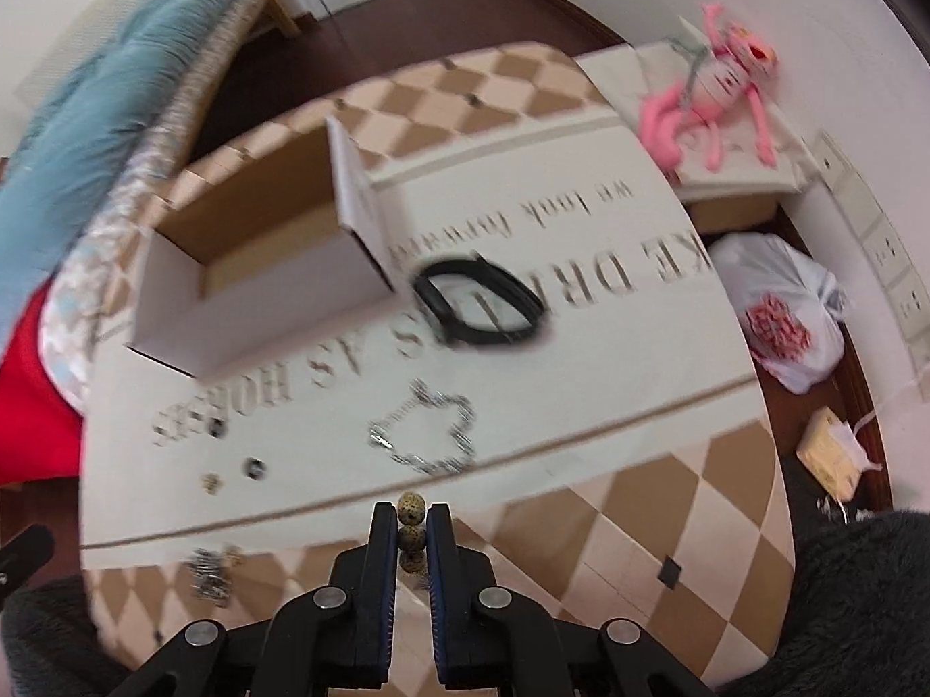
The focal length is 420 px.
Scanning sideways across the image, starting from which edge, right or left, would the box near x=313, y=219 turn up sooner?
left

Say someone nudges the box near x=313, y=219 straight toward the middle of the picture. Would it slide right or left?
right

